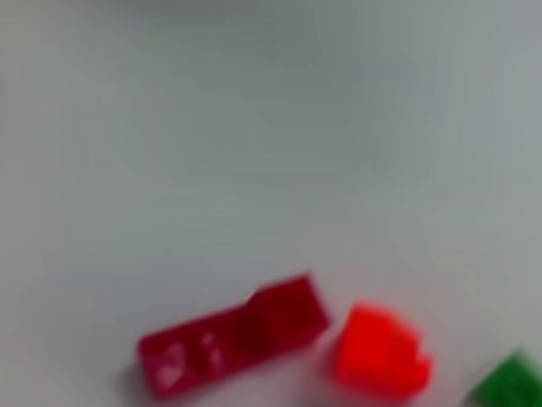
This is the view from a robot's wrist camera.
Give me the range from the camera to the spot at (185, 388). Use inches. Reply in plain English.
The camera sees the spot at (185, 388) at a depth of 9.7 inches.

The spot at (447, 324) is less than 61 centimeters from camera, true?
yes

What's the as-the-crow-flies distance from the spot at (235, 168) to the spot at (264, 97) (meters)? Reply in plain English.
As the crow flies, the spot at (235, 168) to the spot at (264, 97) is 0.024 meters.

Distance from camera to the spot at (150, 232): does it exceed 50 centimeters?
no

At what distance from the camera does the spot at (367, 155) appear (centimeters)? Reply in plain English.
The camera sees the spot at (367, 155) at a depth of 27.7 centimeters.

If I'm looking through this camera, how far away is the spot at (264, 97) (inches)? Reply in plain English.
From where the picture was taken, the spot at (264, 97) is about 11.1 inches away.

